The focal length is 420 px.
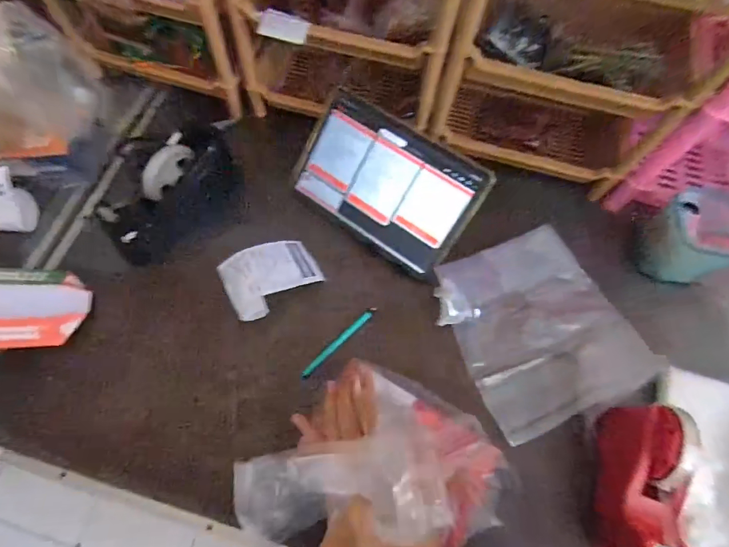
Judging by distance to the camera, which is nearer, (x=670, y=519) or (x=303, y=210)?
(x=670, y=519)

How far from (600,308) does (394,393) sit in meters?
0.315

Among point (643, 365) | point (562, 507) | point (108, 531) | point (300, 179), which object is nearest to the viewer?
point (562, 507)

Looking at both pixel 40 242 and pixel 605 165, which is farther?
pixel 605 165

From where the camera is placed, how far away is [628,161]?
1.923ft

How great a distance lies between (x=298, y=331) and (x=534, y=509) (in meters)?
0.347

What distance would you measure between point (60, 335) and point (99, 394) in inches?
3.54

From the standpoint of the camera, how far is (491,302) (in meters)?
0.576

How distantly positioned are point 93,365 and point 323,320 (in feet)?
0.995

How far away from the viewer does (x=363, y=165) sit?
1.936 feet

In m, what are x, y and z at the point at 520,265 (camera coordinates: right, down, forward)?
(0.216, -0.011, 0.594)

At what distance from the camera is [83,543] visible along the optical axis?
1005mm

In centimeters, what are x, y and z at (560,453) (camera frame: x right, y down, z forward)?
(22.5, 20.7, 49.4)

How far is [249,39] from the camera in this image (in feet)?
1.858

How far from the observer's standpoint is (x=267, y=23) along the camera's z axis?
0.511m

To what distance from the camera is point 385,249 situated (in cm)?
58.6

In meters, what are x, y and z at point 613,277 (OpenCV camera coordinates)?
(0.384, 0.006, 0.668)

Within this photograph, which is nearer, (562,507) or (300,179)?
(562,507)

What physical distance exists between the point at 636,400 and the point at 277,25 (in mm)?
635

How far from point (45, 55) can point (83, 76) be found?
0.052 metres

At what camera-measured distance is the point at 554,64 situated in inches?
21.73

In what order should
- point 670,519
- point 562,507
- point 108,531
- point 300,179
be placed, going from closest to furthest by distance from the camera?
point 670,519, point 562,507, point 300,179, point 108,531

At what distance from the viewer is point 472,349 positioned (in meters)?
0.552
